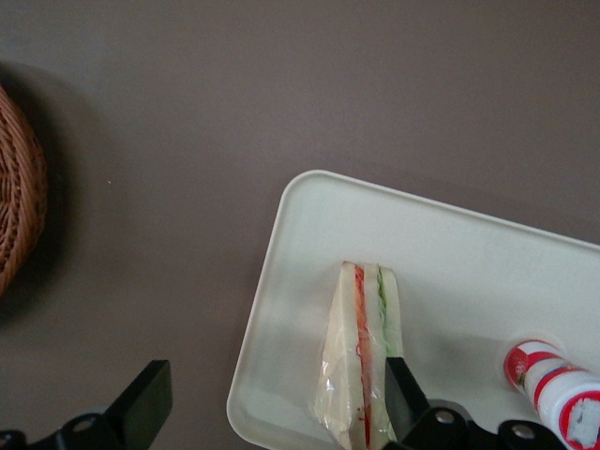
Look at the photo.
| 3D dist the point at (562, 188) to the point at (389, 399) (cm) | 27.1 |
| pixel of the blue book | no blue book visible |
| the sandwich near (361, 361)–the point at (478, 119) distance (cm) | 22.4 |
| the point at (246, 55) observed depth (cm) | 32.9 |
